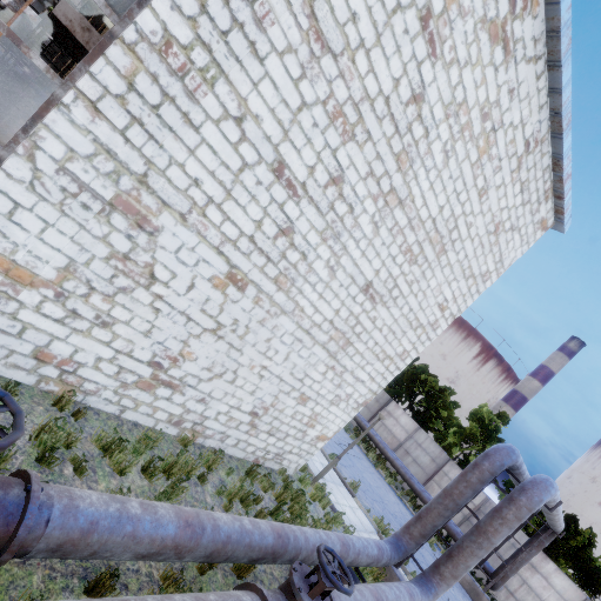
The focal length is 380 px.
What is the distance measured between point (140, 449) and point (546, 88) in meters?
11.0

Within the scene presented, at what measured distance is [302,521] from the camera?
9.19 metres

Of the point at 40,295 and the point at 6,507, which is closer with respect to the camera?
the point at 6,507

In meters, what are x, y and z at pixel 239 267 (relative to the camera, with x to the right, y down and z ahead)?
(-1.12, -0.58, 6.74)

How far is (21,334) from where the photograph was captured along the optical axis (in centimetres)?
535

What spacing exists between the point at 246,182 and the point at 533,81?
6589 mm

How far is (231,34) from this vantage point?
16.0 ft

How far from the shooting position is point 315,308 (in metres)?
8.31

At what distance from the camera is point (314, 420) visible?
10.6 meters

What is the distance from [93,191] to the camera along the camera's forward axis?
4934 millimetres

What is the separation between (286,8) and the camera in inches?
200

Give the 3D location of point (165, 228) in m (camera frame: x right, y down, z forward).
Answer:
(-2.09, -1.09, 5.69)

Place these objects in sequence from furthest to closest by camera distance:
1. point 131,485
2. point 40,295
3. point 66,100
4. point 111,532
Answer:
point 131,485, point 40,295, point 66,100, point 111,532

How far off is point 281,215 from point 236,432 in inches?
216

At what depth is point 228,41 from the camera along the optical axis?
194 inches

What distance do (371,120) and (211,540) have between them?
6795 mm

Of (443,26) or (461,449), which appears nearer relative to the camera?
(443,26)

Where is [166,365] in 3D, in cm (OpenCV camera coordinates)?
(-257, 124, 700)

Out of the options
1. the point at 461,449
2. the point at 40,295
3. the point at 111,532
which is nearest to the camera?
the point at 111,532

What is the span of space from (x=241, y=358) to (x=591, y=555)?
85.7 ft

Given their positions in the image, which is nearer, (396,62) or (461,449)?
(396,62)

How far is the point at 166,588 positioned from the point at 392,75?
8425mm

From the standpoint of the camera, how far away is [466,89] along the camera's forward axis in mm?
7362
